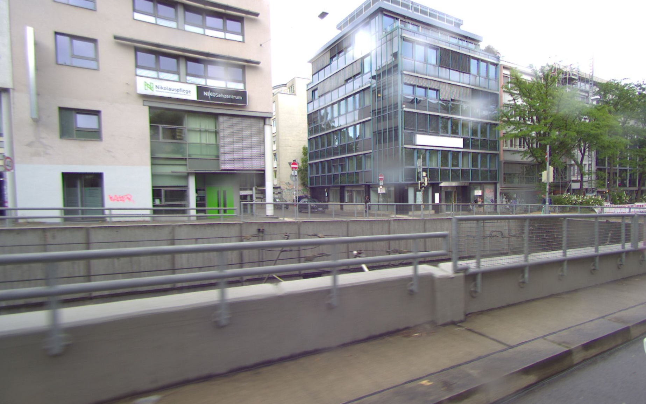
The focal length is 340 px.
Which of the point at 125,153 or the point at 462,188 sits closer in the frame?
the point at 125,153

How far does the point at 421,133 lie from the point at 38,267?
28751 mm

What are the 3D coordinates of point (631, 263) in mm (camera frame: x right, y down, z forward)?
(5876, 1124, 6473)

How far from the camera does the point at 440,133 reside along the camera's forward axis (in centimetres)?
3274

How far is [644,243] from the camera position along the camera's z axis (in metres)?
6.57

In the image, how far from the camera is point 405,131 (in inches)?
1200

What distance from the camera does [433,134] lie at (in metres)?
32.1

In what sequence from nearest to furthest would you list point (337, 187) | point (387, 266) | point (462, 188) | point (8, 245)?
1. point (8, 245)
2. point (387, 266)
3. point (462, 188)
4. point (337, 187)

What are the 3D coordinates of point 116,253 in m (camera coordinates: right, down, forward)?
(-5.45, 1.31, 9.18)

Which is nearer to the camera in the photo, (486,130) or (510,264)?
(510,264)

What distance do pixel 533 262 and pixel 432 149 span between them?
2979 centimetres

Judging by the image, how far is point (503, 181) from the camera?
38542 mm

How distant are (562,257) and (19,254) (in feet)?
36.6

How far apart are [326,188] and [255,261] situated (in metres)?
31.6

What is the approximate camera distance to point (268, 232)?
37.0ft

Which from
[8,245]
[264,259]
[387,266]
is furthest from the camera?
[387,266]

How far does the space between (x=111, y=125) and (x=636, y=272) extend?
22.2m

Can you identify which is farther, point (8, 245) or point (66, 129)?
point (66, 129)

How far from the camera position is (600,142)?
33741 mm

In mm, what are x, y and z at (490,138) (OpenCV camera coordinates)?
(18156, -6537, 36987)

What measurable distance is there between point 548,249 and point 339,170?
112 feet

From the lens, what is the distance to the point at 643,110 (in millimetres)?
40441

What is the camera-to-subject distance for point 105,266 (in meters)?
9.06
